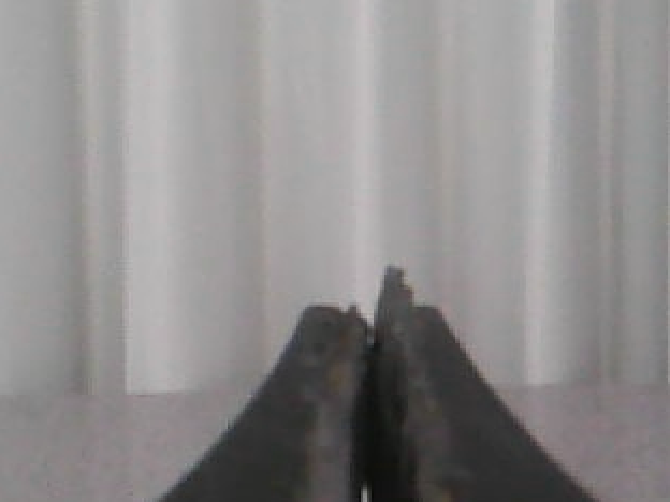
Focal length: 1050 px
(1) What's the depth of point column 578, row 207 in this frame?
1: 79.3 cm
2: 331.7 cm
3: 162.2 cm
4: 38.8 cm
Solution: 1
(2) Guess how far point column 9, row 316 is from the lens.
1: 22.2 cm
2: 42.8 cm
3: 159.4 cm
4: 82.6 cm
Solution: 4
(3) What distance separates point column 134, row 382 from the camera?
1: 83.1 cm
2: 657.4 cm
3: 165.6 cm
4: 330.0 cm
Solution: 1
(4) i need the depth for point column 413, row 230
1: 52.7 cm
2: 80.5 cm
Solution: 2
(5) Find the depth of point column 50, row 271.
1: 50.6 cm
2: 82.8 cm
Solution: 2
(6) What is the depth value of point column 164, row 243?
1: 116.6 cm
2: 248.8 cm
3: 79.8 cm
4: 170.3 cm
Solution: 3
